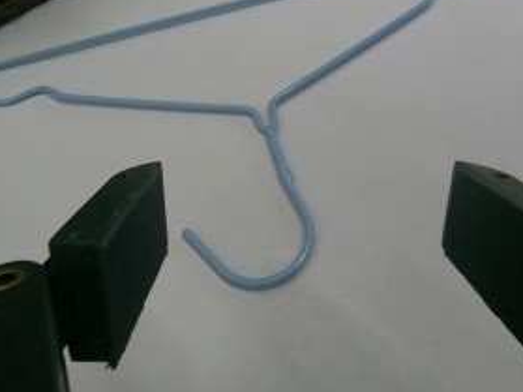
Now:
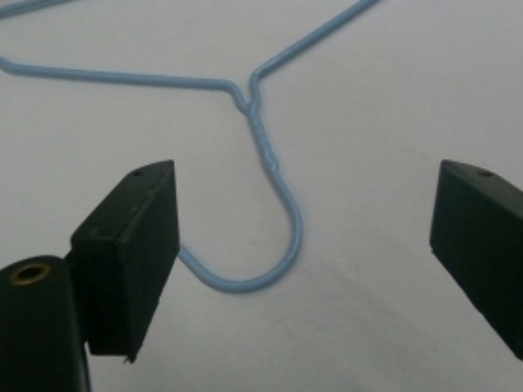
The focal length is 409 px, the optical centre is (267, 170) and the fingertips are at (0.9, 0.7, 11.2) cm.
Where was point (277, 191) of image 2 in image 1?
[291, 200]
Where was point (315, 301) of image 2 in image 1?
[326, 297]
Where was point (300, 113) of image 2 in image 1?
[314, 134]
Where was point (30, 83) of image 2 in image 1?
[76, 110]
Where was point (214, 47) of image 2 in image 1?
[238, 78]
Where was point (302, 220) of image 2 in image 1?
[314, 226]
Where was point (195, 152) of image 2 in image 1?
[217, 169]
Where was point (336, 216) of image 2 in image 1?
[346, 223]
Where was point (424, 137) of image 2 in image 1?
[431, 155]
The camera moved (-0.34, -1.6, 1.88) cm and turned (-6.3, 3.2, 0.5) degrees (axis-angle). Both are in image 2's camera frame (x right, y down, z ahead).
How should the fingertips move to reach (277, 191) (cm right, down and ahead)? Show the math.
In image 1: (291, 200)
Lens distortion: small
Corrected for the turn = (291, 200) rotated by (6.3, -3.2, -0.5) degrees = (268, 155)
Shift in y = 155 - 191 = -36 px
Pixels from centre = 155 - 170 = -15 px
Depth = (focal length * move down - pixels from centre * move ahead) / shift = (409 * (-1.6) - (-15) * 1.88) / (-36) = (-654.4 - (-28.2)) / (-36) = -626.2 / (-36) = 17.4 cm
Right of the camera = (x - centre x) * depth / focal length = (277 - 267) * 17.4 / 409 = 0.4 cm
Down from the camera = (y - centre y) * depth / focal length = (191 - 170) * 17.4 / 409 = 0.9 cm
Offset = (right, down, depth) - fingertips = (0.4, 0.9, 17.4) - (0.9, 0.7, 11.2) = (-0.5, 0.2, 6.2) cm
Would the fingertips close on that exact spot? no
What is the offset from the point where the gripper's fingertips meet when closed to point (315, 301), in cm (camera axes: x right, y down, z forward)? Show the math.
In image 1: (326, 297)
Lens distortion: small
Corrected for the turn = (326, 297) rotated by (6.3, -3.2, -0.5) degrees = (302, 248)
Shift in y = 248 - 301 = -53 px
Pixels from centre = 248 - 170 = 78 px
Depth = (focal length * move down - pixels from centre * move ahead) / shift = (409 * (-1.6) - 78 * 1.88) / (-53) = (-654.4 - 146.64) / (-53) = -801.04 / (-53) = 15.1 cm
Right of the camera = (x - centre x) * depth / focal length = (315 - 267) * 15.1 / 409 = 1.8 cm
Down from the camera = (y - centre y) * depth / focal length = (301 - 170) * 15.1 / 409 = 4.8 cm
Offset = (right, down, depth) - fingertips = (1.8, 4.8, 15.1) - (0.9, 0.7, 11.2) = (0.9, 4.1, 3.9) cm
Would the fingertips close on that exact spot? no
